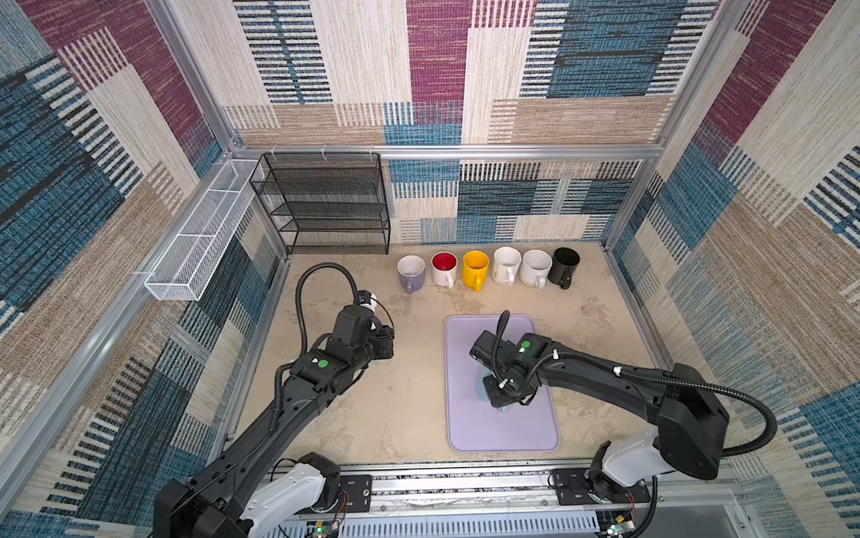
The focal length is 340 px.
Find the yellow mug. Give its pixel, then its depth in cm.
(476, 262), 109.2 cm
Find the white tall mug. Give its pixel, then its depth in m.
(507, 258), 1.078 m
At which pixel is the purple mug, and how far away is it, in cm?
(411, 267), 109.7 cm
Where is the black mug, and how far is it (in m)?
(565, 259), 1.070 m
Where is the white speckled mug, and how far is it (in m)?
(536, 263), 1.111 m
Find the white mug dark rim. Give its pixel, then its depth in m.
(444, 263), 1.109 m
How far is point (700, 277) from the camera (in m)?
0.851
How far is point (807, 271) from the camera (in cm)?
59.9
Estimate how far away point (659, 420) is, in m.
0.431
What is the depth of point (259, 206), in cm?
107.7
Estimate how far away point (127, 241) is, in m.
0.636
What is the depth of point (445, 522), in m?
0.718
